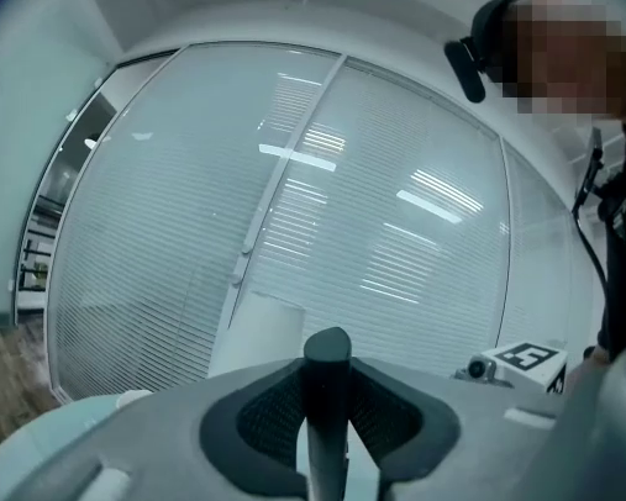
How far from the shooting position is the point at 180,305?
1.725 feet

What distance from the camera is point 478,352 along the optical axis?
21.43 inches

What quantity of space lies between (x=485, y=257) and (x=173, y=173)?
1.319 metres

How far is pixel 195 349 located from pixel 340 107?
1082 millimetres

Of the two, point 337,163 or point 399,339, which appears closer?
point 399,339

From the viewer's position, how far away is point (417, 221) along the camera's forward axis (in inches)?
24.83

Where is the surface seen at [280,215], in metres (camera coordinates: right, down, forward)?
(-0.104, -0.115, 0.602)

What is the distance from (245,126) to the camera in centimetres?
66.3

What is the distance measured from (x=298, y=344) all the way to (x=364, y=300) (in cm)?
32.9

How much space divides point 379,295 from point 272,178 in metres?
0.531

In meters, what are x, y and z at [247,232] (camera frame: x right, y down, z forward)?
(-0.205, -0.058, 0.574)

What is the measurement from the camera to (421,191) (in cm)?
65.8

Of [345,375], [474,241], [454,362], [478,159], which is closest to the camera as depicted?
[345,375]

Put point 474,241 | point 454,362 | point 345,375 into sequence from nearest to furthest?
point 345,375
point 454,362
point 474,241

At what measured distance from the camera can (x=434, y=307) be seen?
573 millimetres

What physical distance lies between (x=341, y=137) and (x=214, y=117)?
0.538 m

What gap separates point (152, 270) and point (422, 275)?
3.112 feet

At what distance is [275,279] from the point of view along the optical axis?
1.851ft

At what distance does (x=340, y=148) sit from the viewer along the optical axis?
2.192 ft

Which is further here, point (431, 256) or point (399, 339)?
point (431, 256)

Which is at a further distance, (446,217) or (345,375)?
(446,217)

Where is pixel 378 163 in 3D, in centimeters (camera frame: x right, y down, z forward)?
(24.6, -34.0, 66.7)

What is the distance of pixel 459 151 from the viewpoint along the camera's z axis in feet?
2.399
